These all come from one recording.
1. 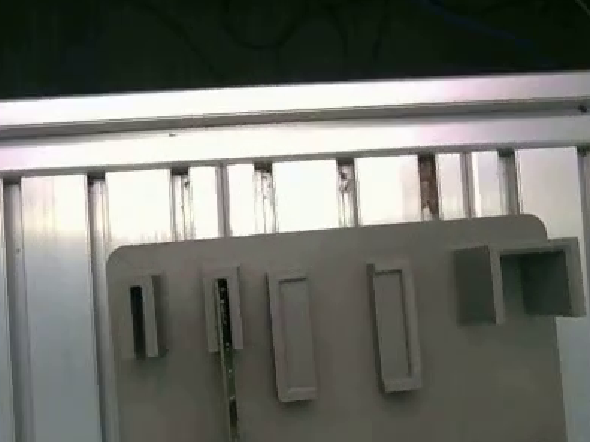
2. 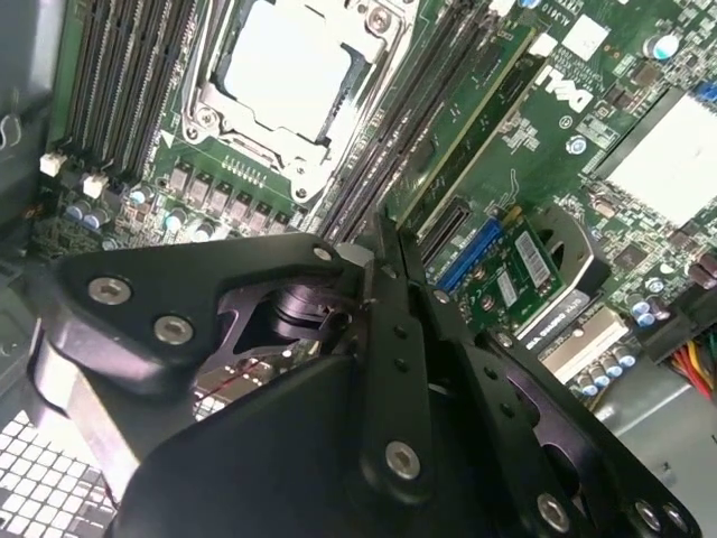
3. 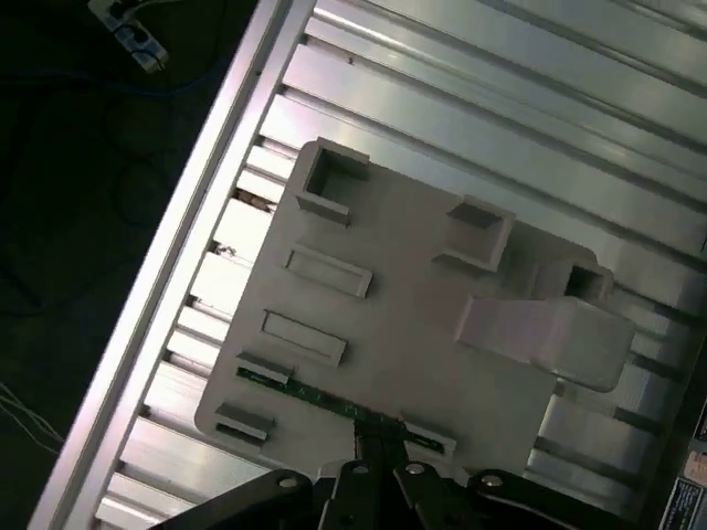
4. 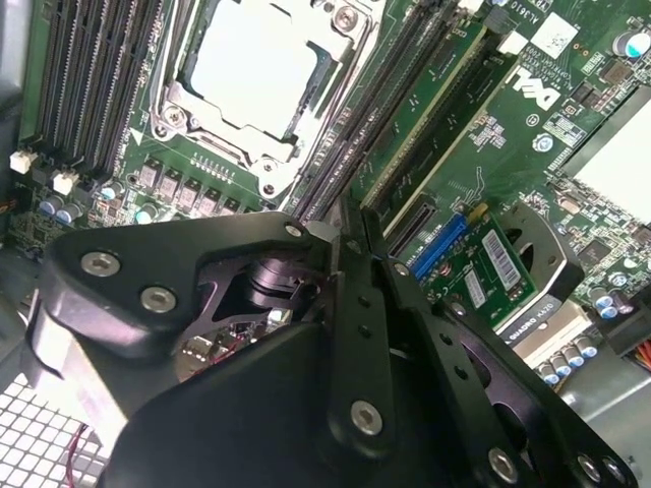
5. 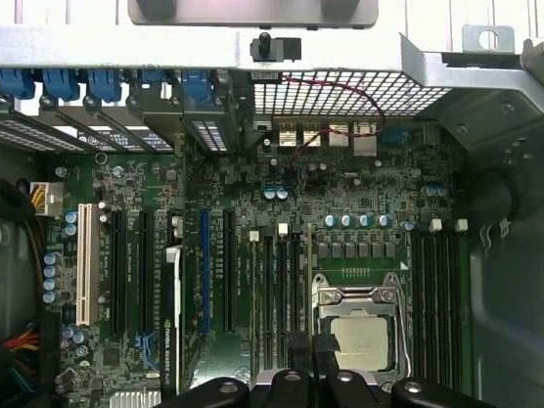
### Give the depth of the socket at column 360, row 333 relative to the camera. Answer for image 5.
11.2 inches

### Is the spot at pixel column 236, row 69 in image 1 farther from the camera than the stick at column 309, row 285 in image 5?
yes

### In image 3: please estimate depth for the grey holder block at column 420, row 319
11.5 inches

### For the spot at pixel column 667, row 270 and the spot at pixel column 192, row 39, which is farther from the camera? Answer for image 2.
the spot at pixel column 667, row 270

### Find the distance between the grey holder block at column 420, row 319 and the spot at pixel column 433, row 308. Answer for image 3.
0.5 inches

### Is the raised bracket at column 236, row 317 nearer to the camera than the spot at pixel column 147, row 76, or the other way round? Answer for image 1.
the raised bracket at column 236, row 317

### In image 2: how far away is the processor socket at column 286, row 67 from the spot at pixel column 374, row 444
6.2 inches

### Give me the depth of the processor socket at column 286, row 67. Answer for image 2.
7.0 inches

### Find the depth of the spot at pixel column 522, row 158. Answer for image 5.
9.3 inches

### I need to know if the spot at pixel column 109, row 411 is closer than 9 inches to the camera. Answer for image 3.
no

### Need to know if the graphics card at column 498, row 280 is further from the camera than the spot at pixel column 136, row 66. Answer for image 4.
no

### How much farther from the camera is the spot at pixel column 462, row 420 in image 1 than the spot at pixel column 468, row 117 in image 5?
1.9 inches

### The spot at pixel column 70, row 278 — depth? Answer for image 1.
10.6 inches

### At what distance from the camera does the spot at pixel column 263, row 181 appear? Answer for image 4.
7.6 inches

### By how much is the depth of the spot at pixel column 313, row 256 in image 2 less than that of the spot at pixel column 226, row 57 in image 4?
1.6 inches

